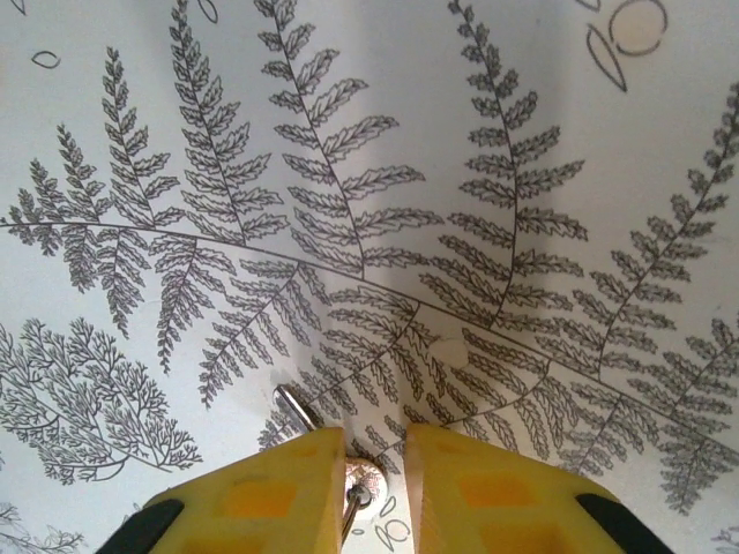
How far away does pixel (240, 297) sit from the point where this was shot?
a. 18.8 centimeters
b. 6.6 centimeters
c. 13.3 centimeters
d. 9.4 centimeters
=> d. 9.4 centimeters
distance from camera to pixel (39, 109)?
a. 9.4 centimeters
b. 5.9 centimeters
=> a. 9.4 centimeters
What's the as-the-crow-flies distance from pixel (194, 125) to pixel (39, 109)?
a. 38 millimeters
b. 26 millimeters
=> a. 38 millimeters
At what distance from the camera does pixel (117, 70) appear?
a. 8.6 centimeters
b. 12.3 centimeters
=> a. 8.6 centimeters
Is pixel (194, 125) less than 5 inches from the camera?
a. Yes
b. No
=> a. Yes
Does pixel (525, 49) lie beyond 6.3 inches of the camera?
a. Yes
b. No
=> b. No
